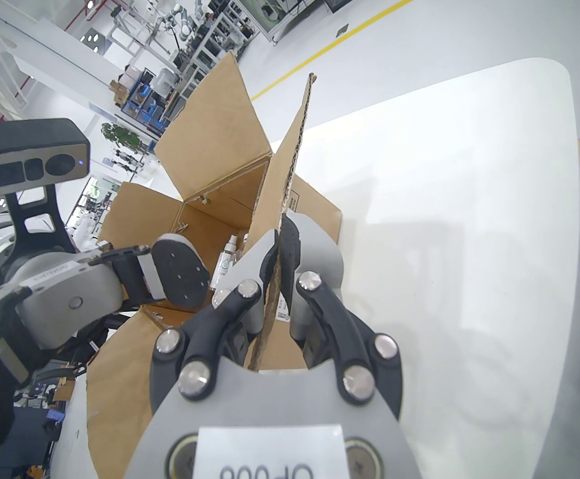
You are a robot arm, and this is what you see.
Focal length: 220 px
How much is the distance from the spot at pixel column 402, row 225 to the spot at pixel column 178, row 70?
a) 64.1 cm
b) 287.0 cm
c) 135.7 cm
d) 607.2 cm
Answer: d) 607.2 cm
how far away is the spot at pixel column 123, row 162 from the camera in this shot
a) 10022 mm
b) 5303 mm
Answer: b) 5303 mm
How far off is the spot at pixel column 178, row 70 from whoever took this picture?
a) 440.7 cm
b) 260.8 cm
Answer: a) 440.7 cm
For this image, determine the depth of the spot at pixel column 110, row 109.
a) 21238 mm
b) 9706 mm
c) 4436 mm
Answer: c) 4436 mm
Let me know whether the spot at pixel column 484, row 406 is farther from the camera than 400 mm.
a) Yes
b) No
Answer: b) No
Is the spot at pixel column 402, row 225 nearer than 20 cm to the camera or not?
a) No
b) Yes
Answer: a) No
